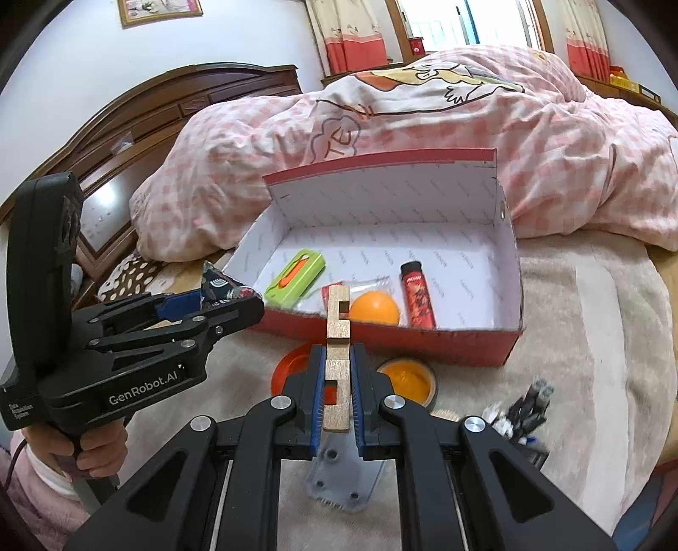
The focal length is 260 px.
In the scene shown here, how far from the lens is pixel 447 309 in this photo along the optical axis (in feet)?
0.673

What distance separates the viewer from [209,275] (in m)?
0.159

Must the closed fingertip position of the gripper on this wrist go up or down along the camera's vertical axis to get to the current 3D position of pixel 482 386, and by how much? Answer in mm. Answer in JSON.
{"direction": "down", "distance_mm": 36}

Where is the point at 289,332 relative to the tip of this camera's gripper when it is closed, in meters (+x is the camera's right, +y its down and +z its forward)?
(-0.046, 0.006, 0.099)

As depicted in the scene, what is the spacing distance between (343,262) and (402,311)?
94 millimetres

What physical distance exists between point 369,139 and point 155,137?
1.041 metres

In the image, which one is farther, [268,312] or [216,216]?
[216,216]

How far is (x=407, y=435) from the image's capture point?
2.38 inches

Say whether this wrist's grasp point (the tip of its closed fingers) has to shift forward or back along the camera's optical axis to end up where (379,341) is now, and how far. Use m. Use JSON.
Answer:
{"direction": "forward", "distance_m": 0.052}

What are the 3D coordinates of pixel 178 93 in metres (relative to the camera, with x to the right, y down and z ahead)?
(-0.788, -0.936, 0.828)

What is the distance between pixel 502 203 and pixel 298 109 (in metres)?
0.373

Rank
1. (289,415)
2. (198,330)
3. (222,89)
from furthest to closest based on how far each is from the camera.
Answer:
(222,89), (198,330), (289,415)

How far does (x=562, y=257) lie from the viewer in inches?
8.10

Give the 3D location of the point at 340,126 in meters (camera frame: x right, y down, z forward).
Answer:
(0.001, -0.211, 0.302)

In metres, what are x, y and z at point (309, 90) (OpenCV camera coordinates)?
(-0.263, -1.704, 1.803)

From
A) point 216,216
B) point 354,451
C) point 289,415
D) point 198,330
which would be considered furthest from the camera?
point 216,216

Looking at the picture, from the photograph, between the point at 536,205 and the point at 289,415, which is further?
the point at 536,205

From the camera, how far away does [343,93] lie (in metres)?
0.287

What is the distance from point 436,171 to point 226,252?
0.357m

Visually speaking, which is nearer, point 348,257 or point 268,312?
point 268,312

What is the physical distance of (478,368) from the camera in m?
0.166

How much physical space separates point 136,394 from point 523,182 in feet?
1.120

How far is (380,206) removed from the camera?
29.3 cm

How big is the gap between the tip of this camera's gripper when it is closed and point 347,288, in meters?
0.037

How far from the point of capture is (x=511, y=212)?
0.228 meters

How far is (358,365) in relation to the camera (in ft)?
0.328

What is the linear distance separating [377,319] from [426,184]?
6.16 inches
